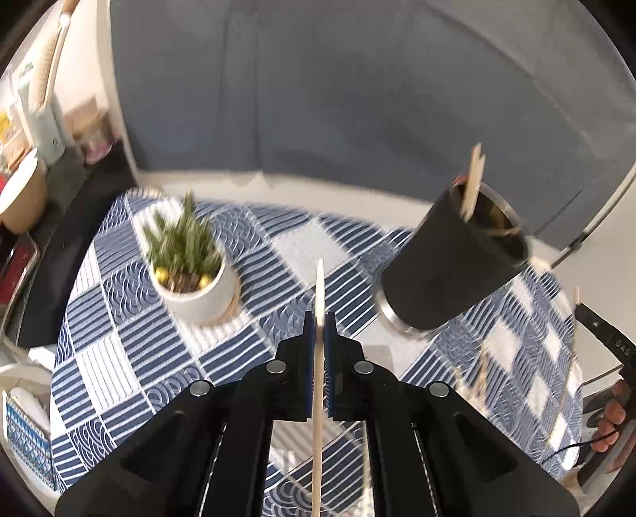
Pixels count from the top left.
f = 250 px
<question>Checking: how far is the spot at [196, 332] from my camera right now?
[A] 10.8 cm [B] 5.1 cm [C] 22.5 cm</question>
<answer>C</answer>
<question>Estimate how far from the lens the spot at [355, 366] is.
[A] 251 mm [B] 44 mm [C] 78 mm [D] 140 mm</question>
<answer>C</answer>
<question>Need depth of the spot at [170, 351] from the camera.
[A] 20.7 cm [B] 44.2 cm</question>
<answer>A</answer>
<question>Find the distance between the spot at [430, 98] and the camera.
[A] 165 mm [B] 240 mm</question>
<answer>B</answer>
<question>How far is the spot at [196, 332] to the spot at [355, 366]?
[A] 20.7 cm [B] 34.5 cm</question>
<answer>A</answer>
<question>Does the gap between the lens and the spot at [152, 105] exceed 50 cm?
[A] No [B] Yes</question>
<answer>A</answer>
